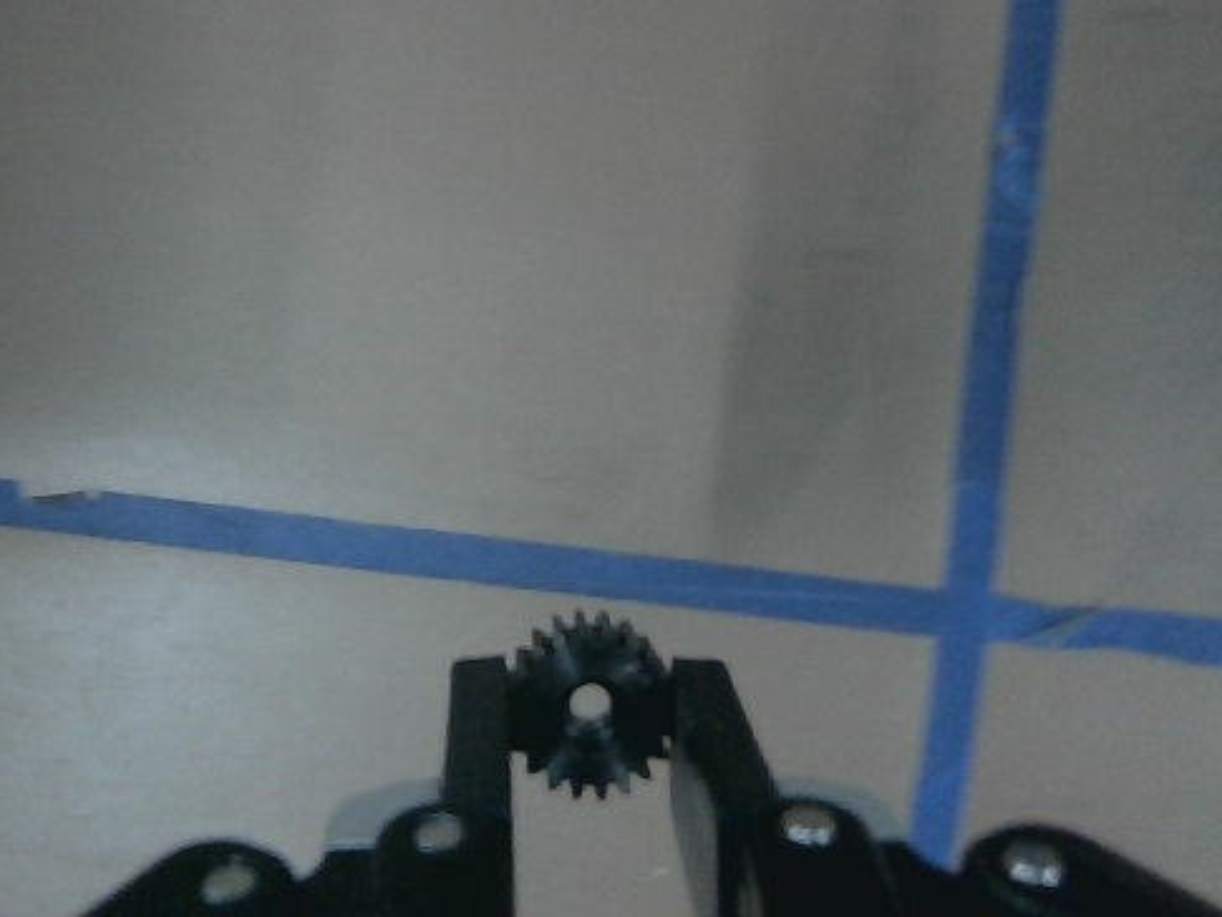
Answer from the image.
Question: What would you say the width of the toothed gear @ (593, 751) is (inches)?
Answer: Approx. 0.8 in

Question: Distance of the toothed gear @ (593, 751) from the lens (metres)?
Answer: Approx. 0.147 m

